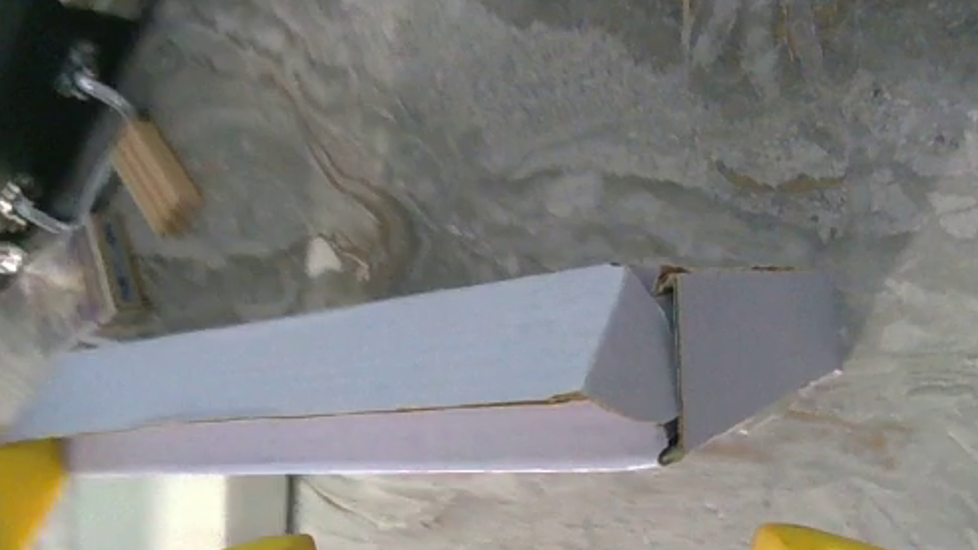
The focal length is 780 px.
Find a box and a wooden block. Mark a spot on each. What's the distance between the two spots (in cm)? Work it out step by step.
Box: pixel (596, 367), depth ≈ 11.6 cm
Wooden block: pixel (150, 168), depth ≈ 40.2 cm
Gap in the image plane ≈ 21.7 cm
Depth gap = 40.2 - 11.6 = 28.6 cm
Distance = sqrt(gap in the image plane^2 + depth gap^2) = sqrt(21.7^2 + 28.6^2) = 35.9 cm
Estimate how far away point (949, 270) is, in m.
0.220
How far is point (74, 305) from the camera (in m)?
0.440
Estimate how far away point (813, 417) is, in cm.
24.3
